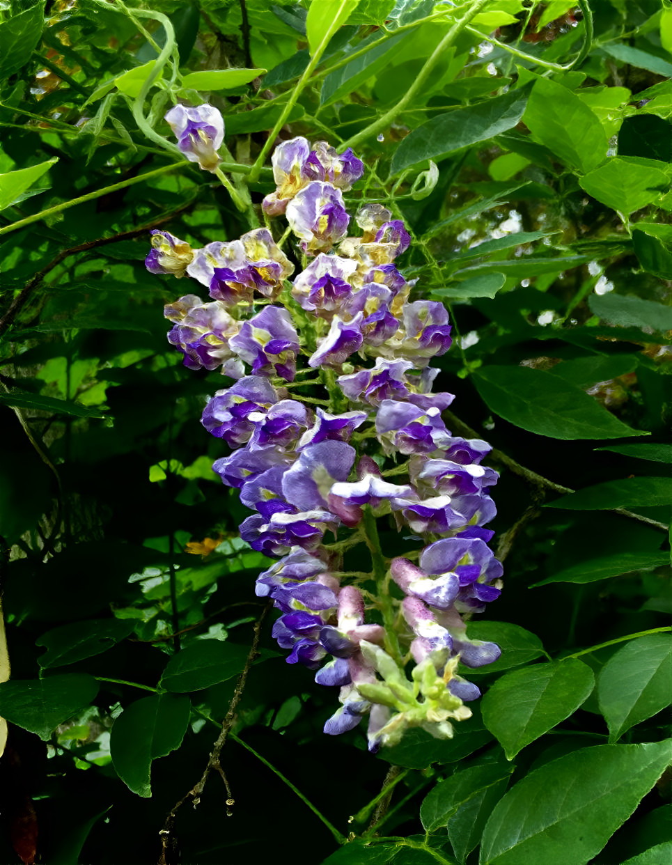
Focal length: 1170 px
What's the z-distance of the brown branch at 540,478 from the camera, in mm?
The brown branch at 540,478 sits about 367 millimeters away.
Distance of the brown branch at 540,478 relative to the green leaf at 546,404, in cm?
Straight line: 4.1 centimeters.
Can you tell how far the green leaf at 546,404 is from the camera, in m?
Looks like 0.333 meters.
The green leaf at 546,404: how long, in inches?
2.0 inches, roughly.
